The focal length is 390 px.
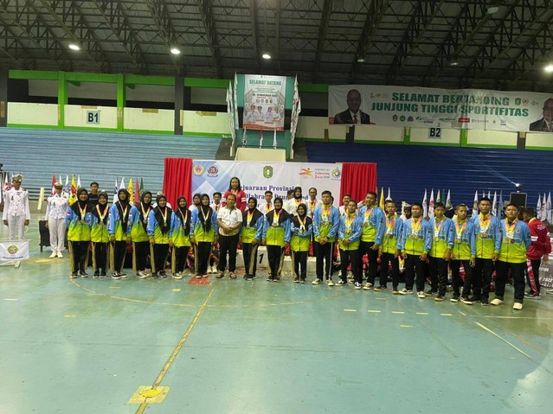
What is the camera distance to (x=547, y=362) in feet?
12.5

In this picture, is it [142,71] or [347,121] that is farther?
[142,71]

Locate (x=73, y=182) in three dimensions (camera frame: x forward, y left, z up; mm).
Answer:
(10376, 5415, 645)

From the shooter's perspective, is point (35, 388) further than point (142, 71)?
No

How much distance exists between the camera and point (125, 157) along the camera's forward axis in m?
19.1

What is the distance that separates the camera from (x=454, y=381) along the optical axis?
3316 mm

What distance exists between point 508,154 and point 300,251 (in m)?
19.0

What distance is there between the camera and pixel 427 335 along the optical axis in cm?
442

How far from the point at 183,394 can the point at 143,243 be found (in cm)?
452

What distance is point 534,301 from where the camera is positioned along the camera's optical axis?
6376 mm

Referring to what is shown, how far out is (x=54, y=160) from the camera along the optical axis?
60.9 feet

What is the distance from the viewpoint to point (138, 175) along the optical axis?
1782 centimetres

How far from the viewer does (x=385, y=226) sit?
6.52 m

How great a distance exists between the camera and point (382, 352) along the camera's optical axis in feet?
12.8

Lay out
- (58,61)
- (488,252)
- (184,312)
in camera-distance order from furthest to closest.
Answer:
(58,61)
(488,252)
(184,312)

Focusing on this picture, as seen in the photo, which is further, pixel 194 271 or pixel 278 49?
pixel 278 49

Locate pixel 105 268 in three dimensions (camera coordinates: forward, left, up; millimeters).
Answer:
(6836, 3006, -1077)

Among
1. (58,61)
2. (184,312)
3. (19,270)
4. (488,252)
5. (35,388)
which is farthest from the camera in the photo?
(58,61)

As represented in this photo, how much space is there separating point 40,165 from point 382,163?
16.7 meters

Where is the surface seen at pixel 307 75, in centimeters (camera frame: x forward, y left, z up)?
(2210, -176, 745)

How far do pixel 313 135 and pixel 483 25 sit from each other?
9385mm

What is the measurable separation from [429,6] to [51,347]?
17.6 meters

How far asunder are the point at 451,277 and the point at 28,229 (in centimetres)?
1253
